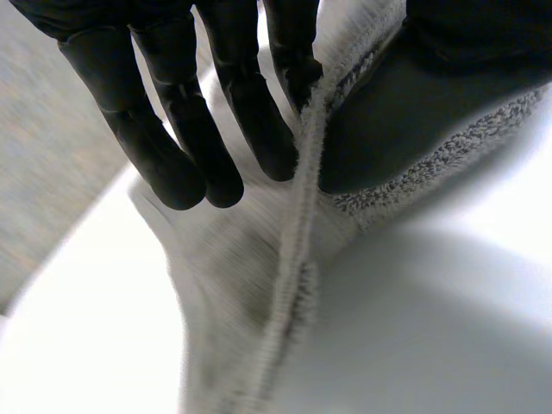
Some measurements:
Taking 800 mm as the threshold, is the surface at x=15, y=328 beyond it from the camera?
No
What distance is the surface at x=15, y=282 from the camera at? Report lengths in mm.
Approx. 548 mm
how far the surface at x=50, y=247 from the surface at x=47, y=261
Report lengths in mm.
Approx. 23 mm
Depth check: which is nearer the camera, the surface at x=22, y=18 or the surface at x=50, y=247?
The surface at x=22, y=18
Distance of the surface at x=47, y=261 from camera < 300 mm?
No
